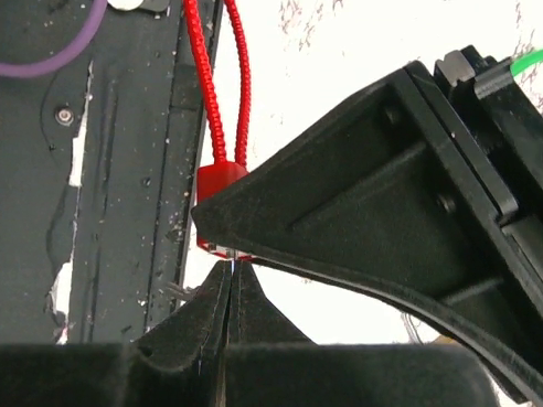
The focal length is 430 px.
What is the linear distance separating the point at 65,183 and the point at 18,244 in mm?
55

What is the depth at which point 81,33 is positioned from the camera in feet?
0.931

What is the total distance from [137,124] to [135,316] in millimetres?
152

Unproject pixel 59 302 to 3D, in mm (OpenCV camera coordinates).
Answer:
(-160, 75, 316)

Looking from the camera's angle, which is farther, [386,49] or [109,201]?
[386,49]

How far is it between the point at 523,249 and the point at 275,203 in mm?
71

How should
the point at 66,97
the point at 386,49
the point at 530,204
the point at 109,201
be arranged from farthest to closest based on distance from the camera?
the point at 386,49 → the point at 109,201 → the point at 66,97 → the point at 530,204

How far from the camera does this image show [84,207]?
1.042ft

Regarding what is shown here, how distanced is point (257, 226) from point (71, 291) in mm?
238

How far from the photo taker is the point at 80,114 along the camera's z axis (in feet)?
1.012

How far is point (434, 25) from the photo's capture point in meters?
0.419

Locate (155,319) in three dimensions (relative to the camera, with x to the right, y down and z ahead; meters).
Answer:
(-0.096, 0.095, 0.350)

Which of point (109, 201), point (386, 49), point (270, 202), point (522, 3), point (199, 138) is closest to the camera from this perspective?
point (270, 202)

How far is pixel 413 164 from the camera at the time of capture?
0.407 feet

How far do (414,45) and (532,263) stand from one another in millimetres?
345

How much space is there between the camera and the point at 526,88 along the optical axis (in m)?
0.472

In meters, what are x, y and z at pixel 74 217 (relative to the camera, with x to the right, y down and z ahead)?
(-0.146, 0.011, 0.314)

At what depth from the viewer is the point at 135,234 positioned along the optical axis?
336 millimetres

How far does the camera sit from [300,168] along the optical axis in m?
0.141

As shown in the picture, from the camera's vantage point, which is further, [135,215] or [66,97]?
[135,215]

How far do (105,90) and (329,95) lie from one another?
7.35 inches

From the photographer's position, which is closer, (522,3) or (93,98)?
(93,98)

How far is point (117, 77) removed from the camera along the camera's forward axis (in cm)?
31.7
